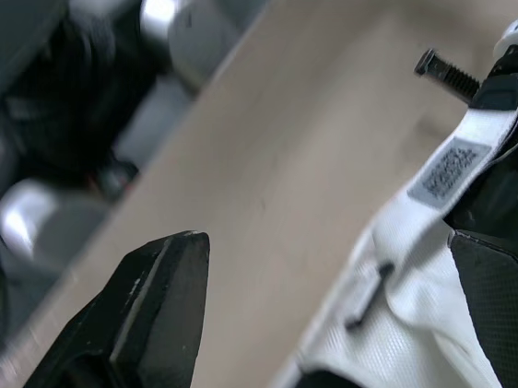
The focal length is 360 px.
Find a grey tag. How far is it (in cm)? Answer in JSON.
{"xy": [439, 182], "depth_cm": 17.8}
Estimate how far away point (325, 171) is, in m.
0.224
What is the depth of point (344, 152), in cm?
22.6
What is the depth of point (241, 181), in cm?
21.9
